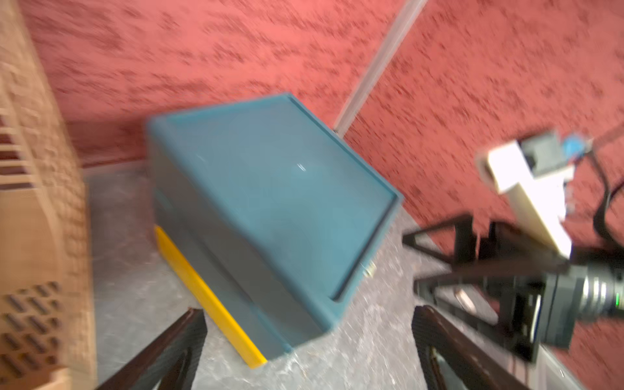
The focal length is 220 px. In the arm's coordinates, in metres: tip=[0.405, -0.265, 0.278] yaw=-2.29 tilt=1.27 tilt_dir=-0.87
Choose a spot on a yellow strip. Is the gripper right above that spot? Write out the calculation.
Yellow strip: at (235, 333)
Spot straight below the gripper: (221, 382)
Offset right in the picture ≈ -0.002 m
Offset up in the picture ≈ 0.038 m
Picture right, in the arm's axes = (cos(yaw), sin(yaw)) = (cos(-2.29), sin(-2.29)) = (-0.659, -0.752)
Picture up, in the arm's axes = (-sin(yaw), cos(yaw)) = (0.752, -0.659)
Move = offset right · picture right + offset up · picture up = -0.002 · (-0.659, -0.752) + 0.038 · (0.752, -0.659) = (0.030, -0.024) m
New position = tip + move = (0.405, -0.265) + (0.030, -0.024) = (0.435, -0.289) m
Length of the move = √(0.030² + (-0.024)²) = 0.038 m
Lined up (within 0.02 m)? 0.038 ≥ 0.02, so no
